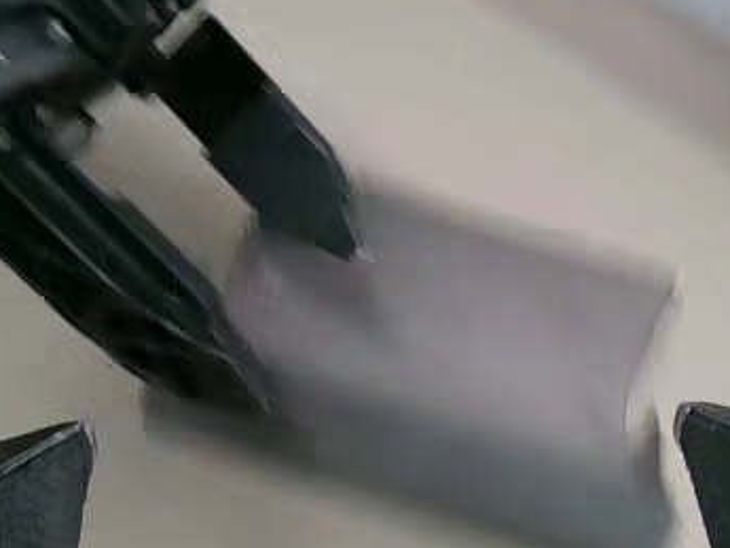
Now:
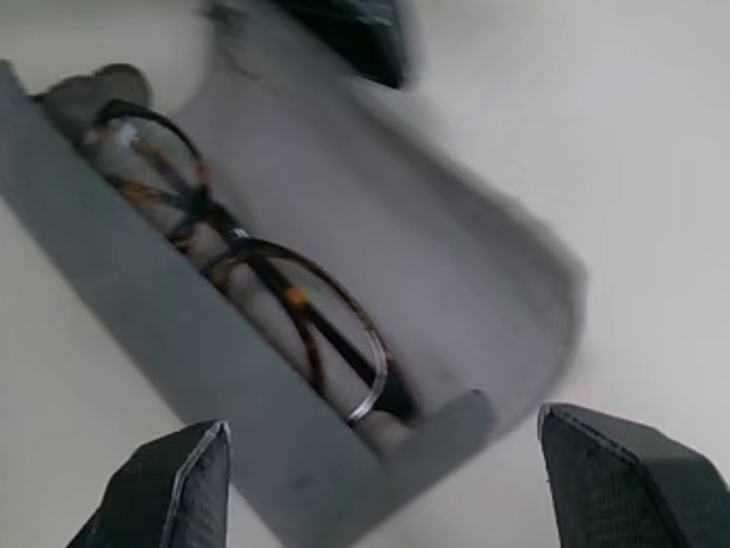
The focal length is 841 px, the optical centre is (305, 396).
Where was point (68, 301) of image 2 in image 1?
out of view
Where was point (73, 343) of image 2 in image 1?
out of view
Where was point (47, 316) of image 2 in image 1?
out of view
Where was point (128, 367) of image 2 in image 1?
out of view
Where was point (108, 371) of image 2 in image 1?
out of view
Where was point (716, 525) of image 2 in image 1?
on the gripper
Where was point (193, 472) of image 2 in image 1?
on the gripper
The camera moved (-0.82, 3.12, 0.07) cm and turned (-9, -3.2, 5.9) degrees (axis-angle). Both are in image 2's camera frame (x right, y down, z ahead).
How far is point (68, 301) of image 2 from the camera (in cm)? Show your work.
In image 1: out of view, so can't triangulate
Depth by eye ≈ 22.5 cm
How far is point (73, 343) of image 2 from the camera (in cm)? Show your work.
In image 1: out of view, so can't triangulate
Depth by eye ≈ 21.6 cm
